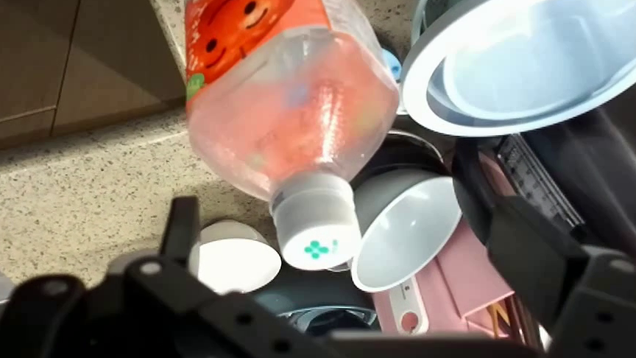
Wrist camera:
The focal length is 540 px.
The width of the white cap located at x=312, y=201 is 2.9 cm.
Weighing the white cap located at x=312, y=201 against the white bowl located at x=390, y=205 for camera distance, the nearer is the white cap.
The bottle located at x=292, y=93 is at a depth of 21.0 cm.
